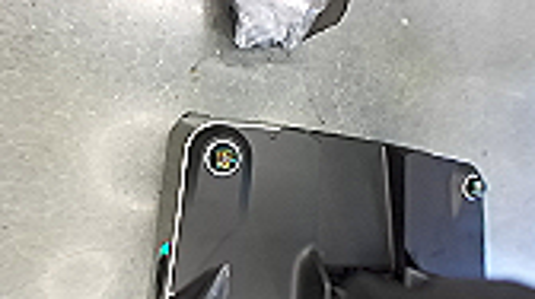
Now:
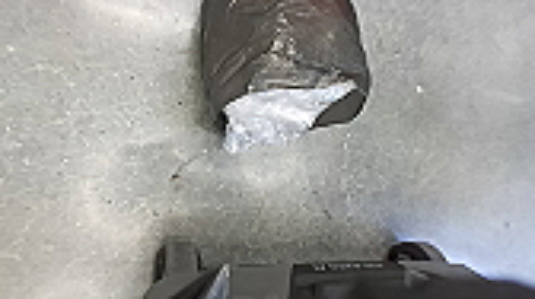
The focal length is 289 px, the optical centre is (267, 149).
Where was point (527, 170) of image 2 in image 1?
[504, 107]
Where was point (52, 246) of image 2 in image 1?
[95, 112]
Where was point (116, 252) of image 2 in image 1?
[144, 125]
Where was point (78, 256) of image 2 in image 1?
[114, 125]
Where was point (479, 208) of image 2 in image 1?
[458, 135]
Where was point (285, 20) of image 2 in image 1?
out of view
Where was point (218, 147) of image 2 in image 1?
[229, 49]
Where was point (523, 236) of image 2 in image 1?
[499, 167]
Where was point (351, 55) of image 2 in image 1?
out of view
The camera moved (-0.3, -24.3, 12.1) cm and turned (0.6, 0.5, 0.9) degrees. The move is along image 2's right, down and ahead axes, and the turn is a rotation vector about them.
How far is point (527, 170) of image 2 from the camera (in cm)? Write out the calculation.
In image 1: (504, 107)
Lens distortion: small
With the camera's turn undone = (504, 107) rotated by (-0.6, -0.5, -0.9) degrees = (499, 107)
Disparity in y = 107 - 170 = -63 px
Pixels from centre = 107 - 149 = -42 px
Depth = (focal length * move down - pixels from centre * move ahead) / disparity = (289 * (-24.3) - (-42) * 12.1) / (-63) = (-7022.7 - (-508.2)) / (-63) = -6514.5 / (-63) = 103.4 cm
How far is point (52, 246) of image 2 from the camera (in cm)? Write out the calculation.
In image 1: (95, 112)
Lens distortion: small
With the camera's turn undone = (95, 112) rotated by (-0.6, -0.5, -0.9) degrees = (91, 118)
Disparity in y = 118 - 246 = -128 px
Pixels from centre = 118 - 149 = -31 px
Depth = (focal length * move down - pixels from centre * move ahead) / disparity = (289 * (-24.3) - (-31) * 12.1) / (-128) = (-7022.7 - (-375.1)) / (-128) = -6647.6 / (-128) = 51.9 cm
